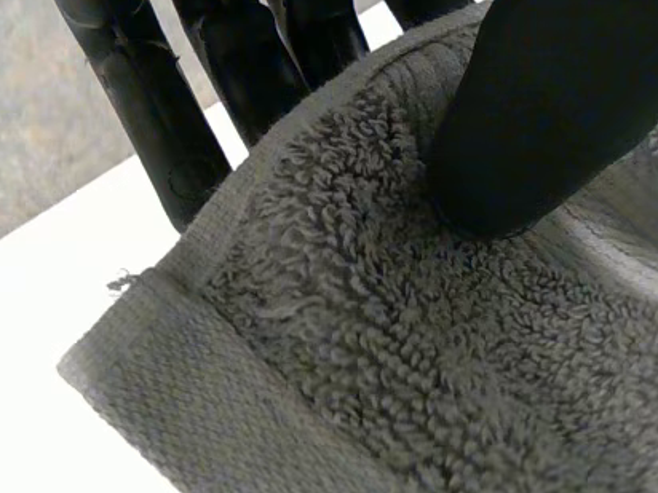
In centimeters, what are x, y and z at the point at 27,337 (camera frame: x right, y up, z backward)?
(-19.1, -5.8, -41.9)

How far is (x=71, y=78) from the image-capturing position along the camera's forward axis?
0.604 m

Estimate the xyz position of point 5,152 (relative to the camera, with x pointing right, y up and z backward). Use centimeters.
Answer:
(-29.8, 8.8, -60.2)

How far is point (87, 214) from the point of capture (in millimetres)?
570

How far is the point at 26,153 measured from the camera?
2.002ft

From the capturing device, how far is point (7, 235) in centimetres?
62.4

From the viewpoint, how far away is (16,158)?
0.609 m

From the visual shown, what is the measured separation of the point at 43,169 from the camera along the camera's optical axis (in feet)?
2.040

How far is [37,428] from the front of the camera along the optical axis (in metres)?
0.330

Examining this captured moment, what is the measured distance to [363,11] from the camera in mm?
703

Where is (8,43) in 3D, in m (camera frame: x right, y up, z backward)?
(-0.284, 0.181, -0.574)

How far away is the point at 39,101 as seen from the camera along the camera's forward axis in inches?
23.61
